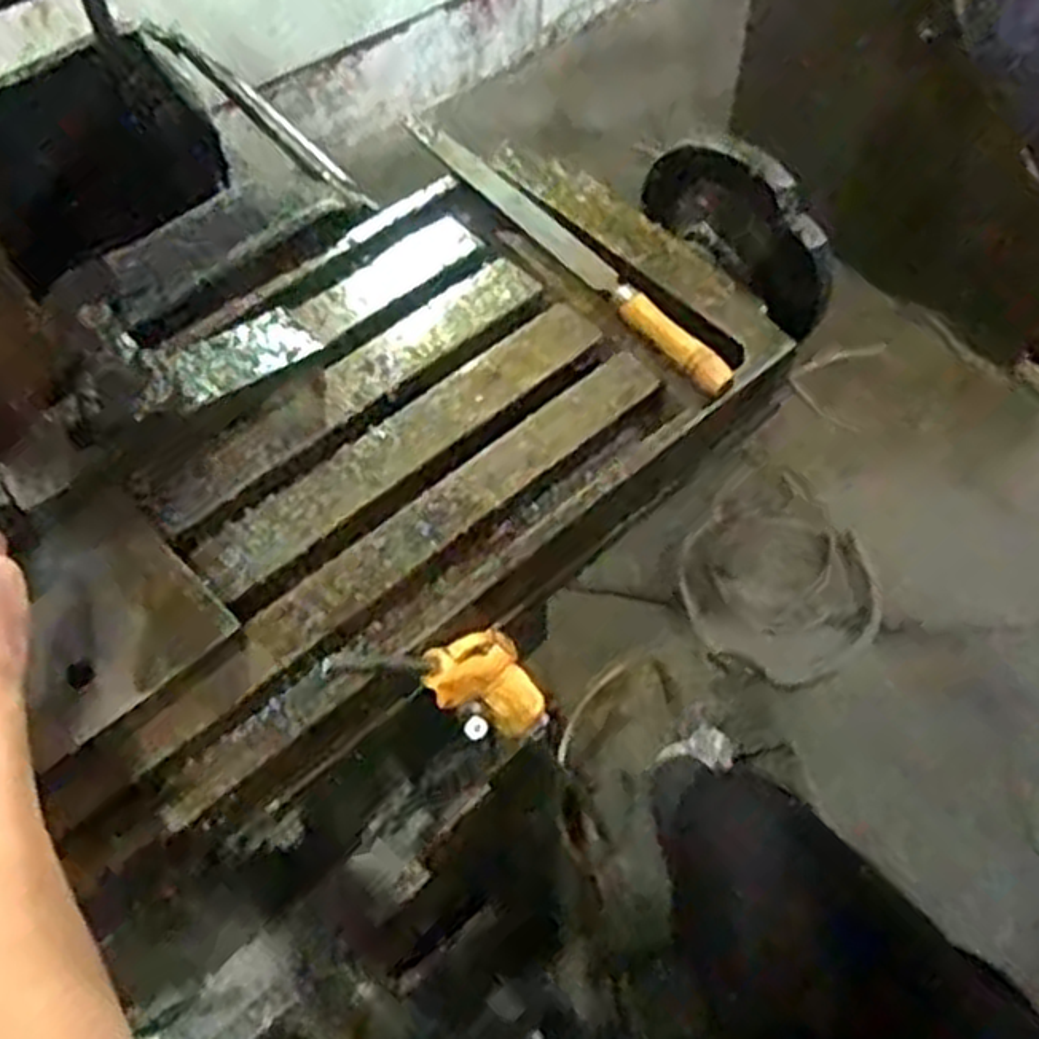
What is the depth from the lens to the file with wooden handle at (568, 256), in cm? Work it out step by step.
Opposite edges: (415, 118), (725, 392)
Physical span across the view ≈ 23.9 cm
Apparent span = √((725 − 415)² + (392 − 118)²) = 414 px
Focal length ≈ 1090 px
Distance = focal length × physical span ÷ apparent span = 1090 × 23.9 ÷ 414 = 62.9 cm
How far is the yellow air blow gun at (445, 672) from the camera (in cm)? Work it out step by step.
Opposite edges: (330, 656), (539, 730)
Physical span across the view ≈ 10.7 cm
Apparent span = √((539 − 330)² + (730 − 656)²) = 222 px
Distance = focal length × physical span ÷ apparent span = 1090 × 10.7 ÷ 222 = 52.5 cm
